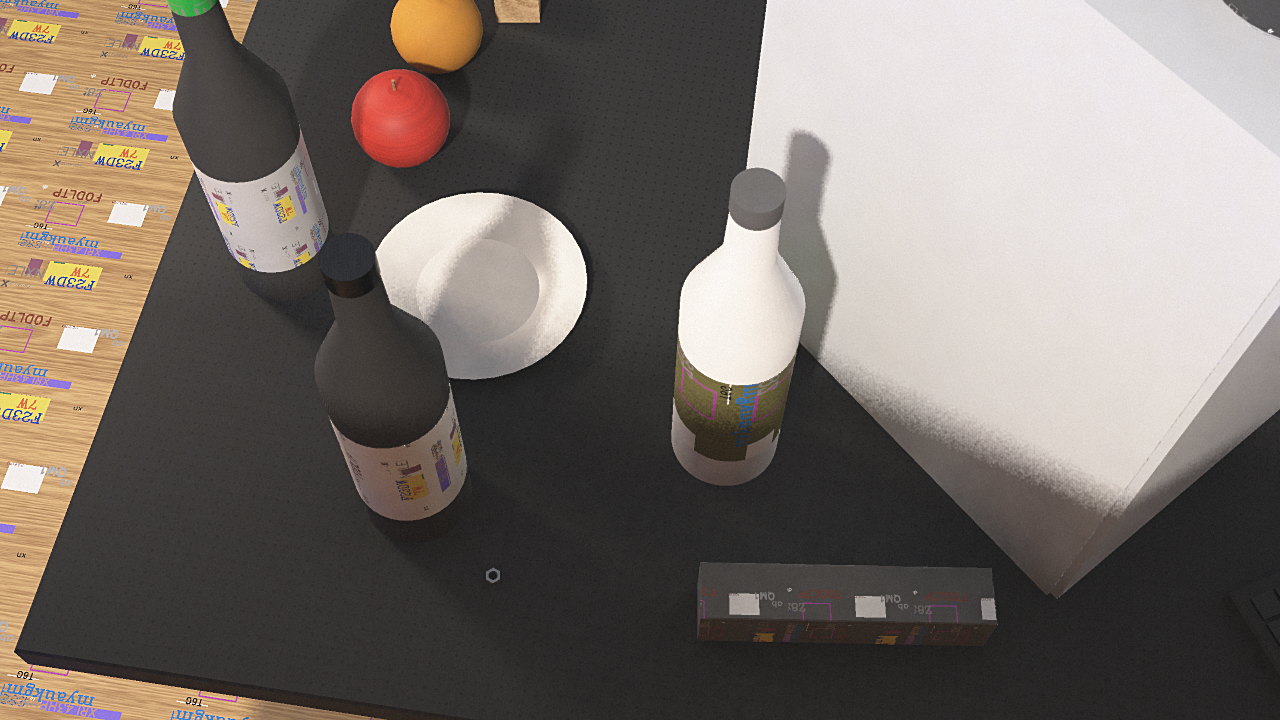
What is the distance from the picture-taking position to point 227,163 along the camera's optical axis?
94.6 centimetres

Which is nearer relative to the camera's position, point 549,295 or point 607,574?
point 607,574

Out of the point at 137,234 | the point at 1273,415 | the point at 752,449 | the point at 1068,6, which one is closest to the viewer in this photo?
the point at 1068,6

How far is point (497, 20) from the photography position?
4.038 ft

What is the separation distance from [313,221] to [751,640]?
428 millimetres

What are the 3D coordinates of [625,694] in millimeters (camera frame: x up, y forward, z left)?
(-219, 951, 9)

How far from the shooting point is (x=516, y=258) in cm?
111.1

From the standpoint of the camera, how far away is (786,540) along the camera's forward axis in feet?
3.30

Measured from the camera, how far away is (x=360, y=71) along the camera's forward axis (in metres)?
1.21

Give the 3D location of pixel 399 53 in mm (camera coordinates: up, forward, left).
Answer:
(250, 1182, 196)

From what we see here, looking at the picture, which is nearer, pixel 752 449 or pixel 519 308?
pixel 752 449

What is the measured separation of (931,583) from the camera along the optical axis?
0.94m

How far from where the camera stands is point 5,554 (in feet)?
5.59

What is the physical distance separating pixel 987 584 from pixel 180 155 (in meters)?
1.42

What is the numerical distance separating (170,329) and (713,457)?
0.42 m

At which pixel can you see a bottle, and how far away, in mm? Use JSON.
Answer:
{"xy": [389, 401], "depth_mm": 832}

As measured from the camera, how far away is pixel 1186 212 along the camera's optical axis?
662 mm

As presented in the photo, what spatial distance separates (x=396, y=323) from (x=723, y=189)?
0.41 metres
